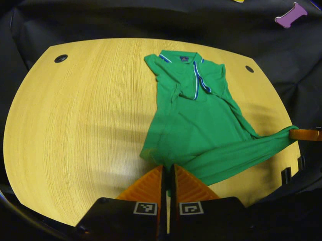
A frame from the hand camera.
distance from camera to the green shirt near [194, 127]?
roughly 25.5 cm
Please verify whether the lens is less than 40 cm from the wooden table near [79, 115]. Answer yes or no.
yes
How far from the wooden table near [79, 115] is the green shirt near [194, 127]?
roughly 26.7 cm
